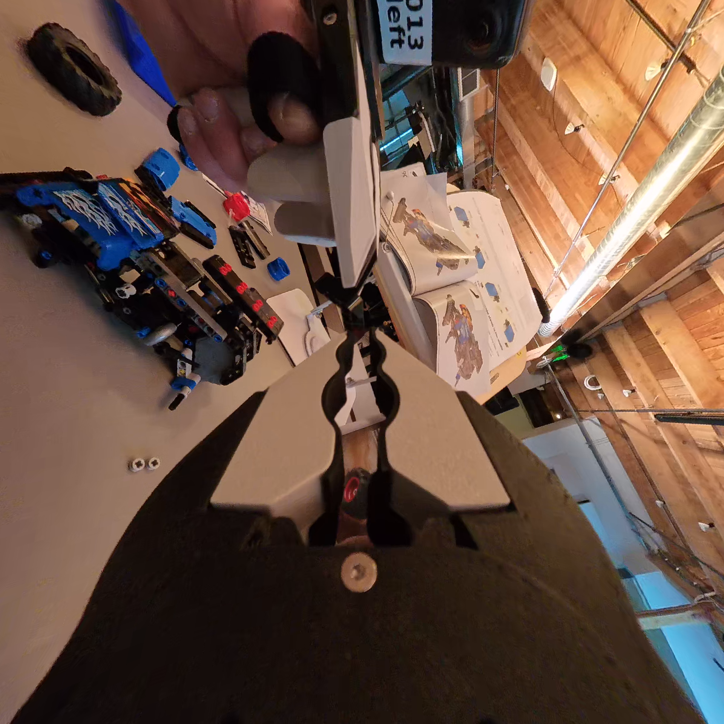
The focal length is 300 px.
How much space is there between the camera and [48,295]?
0.186 meters

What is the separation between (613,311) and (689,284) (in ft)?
2.221

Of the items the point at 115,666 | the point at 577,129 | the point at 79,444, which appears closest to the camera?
the point at 115,666

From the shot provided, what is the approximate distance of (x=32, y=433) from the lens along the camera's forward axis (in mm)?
156

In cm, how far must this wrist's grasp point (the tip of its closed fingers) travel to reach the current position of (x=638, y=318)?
589.1

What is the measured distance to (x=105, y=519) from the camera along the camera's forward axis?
169 mm

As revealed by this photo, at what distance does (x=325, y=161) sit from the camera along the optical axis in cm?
13.4

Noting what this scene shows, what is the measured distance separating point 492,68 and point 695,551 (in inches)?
290.06

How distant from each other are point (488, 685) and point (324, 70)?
0.595 feet

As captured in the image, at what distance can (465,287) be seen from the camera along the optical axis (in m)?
0.445

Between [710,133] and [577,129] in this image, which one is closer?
[710,133]

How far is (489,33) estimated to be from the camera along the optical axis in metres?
0.157

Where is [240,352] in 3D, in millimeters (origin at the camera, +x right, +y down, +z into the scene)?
(-94, -7, 234)

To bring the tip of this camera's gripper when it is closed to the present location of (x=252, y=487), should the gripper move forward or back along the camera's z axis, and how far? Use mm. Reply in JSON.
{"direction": "back", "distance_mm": 86}

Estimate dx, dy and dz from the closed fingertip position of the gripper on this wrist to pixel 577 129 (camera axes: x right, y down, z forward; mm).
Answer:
(2728, -2923, 3687)

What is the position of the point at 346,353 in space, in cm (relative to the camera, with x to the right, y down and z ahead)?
(-0.6, -0.3, 11.8)

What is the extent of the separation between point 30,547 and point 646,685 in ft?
0.721

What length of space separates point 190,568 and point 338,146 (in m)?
0.142

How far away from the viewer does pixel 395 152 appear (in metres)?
3.312

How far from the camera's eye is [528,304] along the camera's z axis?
23.53 inches

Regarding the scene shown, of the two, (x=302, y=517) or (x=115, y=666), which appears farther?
(x=302, y=517)

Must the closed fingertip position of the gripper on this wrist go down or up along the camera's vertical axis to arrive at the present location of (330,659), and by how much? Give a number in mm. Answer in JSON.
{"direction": "down", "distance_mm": 55}

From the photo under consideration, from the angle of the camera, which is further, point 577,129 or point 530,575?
point 577,129

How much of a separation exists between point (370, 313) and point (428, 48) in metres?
3.016

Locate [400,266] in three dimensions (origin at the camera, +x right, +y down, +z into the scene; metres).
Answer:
(0.051, -0.127, 0.404)

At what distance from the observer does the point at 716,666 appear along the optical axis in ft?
13.955

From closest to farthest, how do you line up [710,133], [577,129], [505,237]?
[505,237] < [710,133] < [577,129]
